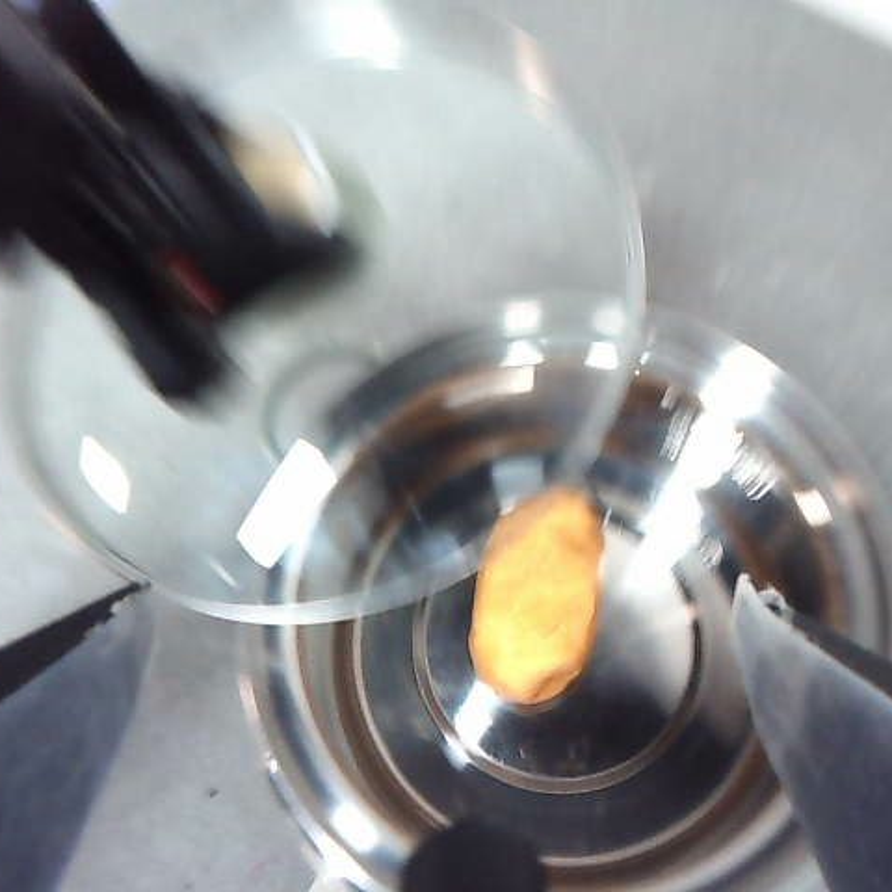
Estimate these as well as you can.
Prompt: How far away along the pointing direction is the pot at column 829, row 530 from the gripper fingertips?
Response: 163 millimeters

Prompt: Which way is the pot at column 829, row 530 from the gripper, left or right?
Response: Right

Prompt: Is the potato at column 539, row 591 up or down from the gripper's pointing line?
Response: Down

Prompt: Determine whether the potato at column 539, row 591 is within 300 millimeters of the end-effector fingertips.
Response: Yes

